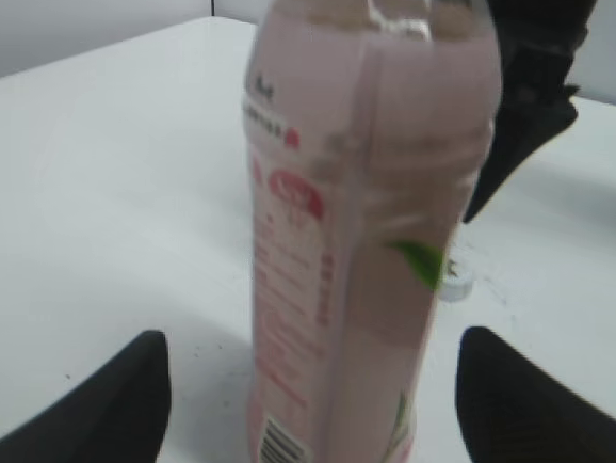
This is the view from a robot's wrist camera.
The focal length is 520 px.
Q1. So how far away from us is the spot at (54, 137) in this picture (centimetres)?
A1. 37.2

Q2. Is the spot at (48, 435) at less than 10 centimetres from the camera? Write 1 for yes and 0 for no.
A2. 1

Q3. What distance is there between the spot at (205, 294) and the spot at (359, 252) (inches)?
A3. 6.3

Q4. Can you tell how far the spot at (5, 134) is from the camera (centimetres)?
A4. 36.9

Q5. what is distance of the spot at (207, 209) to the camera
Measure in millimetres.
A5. 320

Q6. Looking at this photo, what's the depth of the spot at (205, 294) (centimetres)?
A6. 26.1

